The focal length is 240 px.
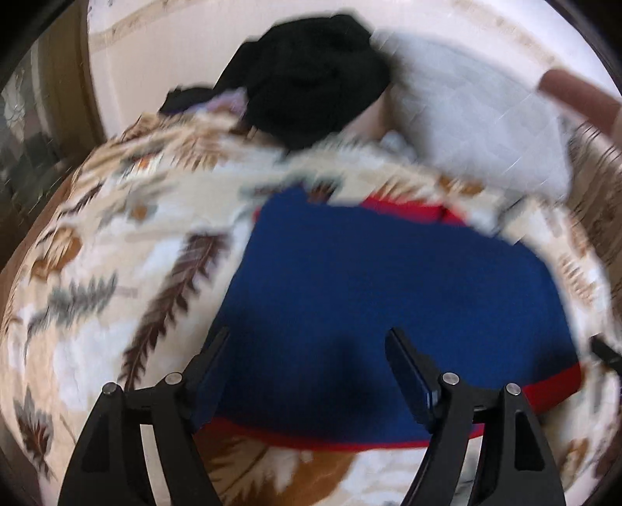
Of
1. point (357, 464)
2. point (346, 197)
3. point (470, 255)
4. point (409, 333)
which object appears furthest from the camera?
point (346, 197)

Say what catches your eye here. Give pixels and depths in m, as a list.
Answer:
- leaf-patterned blanket (116,241): 0.239 m

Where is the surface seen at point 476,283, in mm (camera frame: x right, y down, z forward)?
(170, 16, 202)

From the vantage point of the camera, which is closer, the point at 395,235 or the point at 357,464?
the point at 357,464

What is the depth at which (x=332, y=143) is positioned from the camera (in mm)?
422

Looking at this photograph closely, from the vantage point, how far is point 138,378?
148 mm

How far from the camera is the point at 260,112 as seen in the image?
413 millimetres

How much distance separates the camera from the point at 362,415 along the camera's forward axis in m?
0.132

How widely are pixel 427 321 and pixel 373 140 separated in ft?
1.401

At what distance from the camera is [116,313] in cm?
18.3

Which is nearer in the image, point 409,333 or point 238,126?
point 409,333

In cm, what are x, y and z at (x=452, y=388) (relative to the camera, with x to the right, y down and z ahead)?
(4.9, 4.2, 6.5)

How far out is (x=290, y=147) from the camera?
1.281 feet

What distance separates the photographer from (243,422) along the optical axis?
0.123 m

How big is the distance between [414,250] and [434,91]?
34.9 cm

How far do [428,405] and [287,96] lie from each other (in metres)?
0.509

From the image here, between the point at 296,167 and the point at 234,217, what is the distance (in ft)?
0.504

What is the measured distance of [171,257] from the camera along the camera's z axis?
0.231 metres
